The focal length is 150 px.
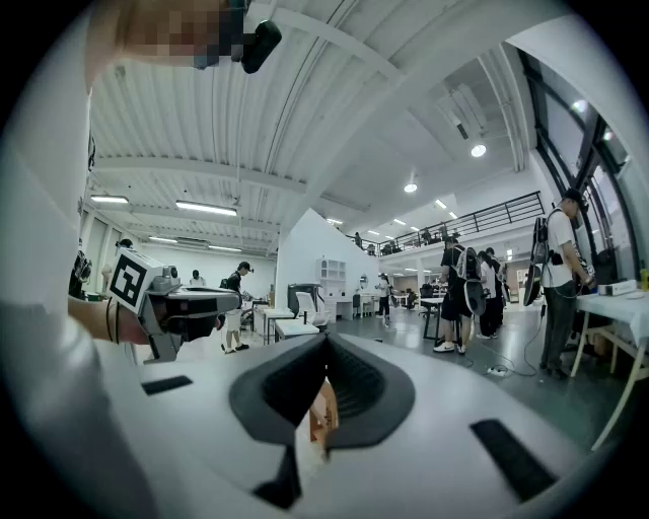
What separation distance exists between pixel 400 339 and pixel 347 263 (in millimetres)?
3156

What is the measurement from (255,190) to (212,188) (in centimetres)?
85.1

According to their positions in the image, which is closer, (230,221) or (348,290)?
(230,221)

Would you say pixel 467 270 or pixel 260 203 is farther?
pixel 260 203

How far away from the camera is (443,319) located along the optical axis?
6.153 ft

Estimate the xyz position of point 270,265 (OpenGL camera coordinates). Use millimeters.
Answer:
(-2071, -223, -5357)

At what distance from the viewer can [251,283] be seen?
5021 millimetres

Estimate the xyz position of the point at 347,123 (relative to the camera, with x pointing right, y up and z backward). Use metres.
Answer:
(0.206, 1.403, -1.267)

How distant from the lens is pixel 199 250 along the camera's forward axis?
443.0 centimetres

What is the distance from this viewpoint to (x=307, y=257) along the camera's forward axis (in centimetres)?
445.6

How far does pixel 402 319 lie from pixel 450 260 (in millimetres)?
3261

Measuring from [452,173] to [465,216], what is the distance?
194.2 centimetres

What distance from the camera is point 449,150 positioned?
396.3 cm

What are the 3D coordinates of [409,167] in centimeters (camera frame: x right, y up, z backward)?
(334.2, 373.3, -528.3)

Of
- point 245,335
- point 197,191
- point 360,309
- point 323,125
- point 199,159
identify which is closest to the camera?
point 323,125

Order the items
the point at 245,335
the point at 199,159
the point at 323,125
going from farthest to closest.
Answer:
the point at 245,335
the point at 199,159
the point at 323,125

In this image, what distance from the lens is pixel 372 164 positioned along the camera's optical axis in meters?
5.41

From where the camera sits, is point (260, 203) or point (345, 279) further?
point (345, 279)

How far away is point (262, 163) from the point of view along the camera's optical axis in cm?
189.9

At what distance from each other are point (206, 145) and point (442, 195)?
788.4 centimetres

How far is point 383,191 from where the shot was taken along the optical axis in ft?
22.75

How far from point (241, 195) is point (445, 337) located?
429.9 centimetres

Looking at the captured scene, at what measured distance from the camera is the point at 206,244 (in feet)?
14.81
